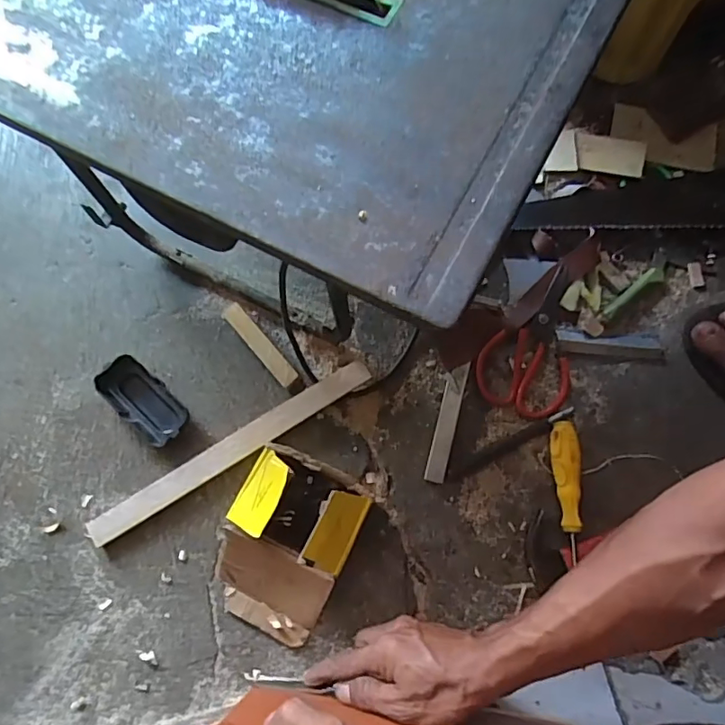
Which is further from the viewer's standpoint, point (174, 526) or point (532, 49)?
point (174, 526)

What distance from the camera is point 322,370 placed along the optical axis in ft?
1.88

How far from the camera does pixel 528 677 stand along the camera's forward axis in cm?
38.5

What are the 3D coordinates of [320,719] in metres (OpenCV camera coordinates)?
(-0.026, 0.224, 0.329)

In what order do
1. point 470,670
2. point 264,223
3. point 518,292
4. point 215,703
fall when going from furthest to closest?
point 518,292
point 215,703
point 470,670
point 264,223

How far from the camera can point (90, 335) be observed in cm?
59.3

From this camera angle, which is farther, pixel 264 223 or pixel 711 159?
pixel 711 159

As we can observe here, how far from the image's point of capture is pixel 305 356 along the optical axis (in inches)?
22.79

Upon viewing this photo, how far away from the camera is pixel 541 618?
0.38 meters

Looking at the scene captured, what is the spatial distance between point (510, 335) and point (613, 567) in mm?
270

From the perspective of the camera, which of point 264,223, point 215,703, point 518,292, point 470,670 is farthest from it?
point 518,292

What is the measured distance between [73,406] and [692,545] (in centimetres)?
58.7

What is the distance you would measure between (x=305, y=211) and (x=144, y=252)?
333 mm

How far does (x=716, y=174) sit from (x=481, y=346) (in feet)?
1.15

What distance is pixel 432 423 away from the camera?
0.55 meters

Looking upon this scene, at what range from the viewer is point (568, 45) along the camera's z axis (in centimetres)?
39.1

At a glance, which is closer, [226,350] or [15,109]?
[15,109]

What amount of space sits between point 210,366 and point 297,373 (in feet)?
0.33

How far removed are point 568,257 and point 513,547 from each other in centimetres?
32.0

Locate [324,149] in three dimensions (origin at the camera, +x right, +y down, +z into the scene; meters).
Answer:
(-0.027, -0.151, 0.370)

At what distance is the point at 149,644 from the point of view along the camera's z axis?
51.3 cm

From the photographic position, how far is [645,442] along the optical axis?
54.6 cm

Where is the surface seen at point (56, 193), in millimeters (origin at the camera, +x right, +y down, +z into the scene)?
(-381, -210, 651)
